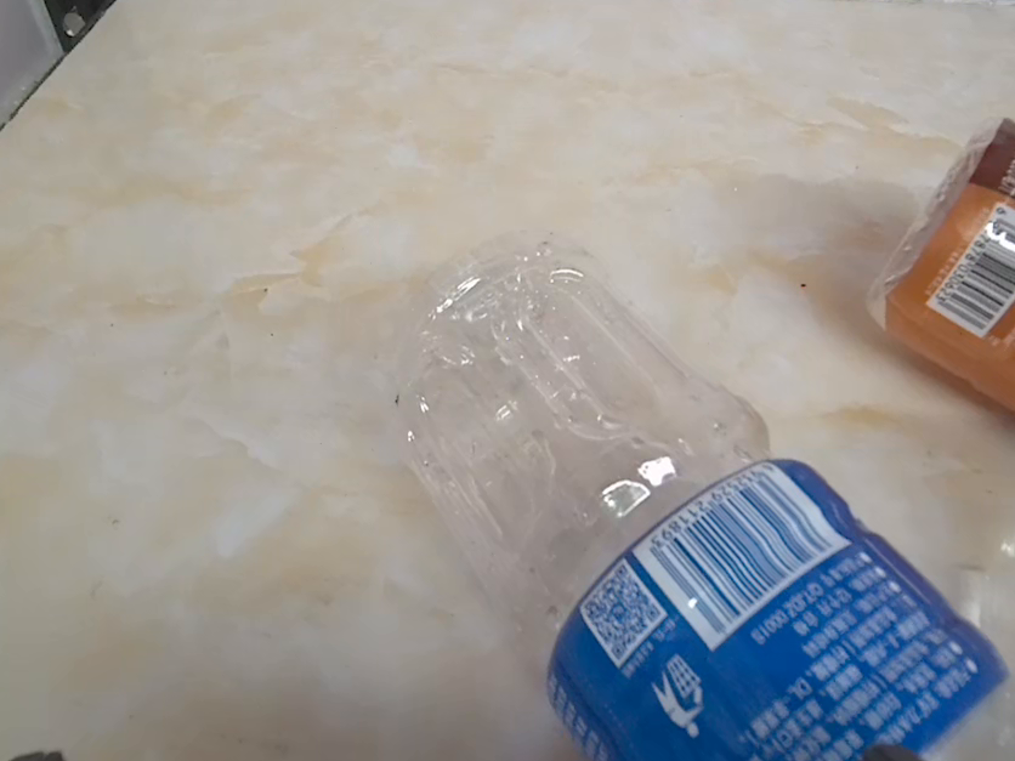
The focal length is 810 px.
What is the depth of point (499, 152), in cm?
30.6
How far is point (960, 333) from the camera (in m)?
0.198
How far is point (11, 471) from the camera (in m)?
0.219
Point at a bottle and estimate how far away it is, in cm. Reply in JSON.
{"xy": [748, 641], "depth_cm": 12.3}
